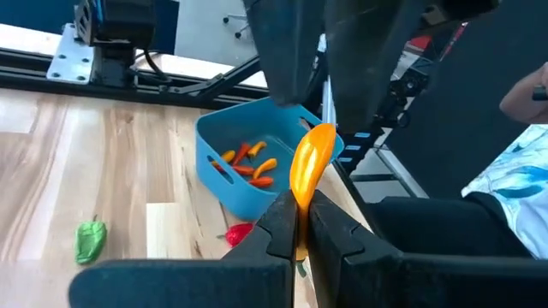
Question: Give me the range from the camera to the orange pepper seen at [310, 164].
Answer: 100 millimeters, roughly.

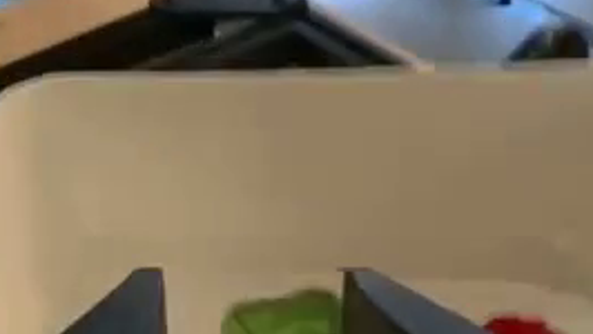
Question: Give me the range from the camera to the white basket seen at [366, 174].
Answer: 213 millimeters, roughly.

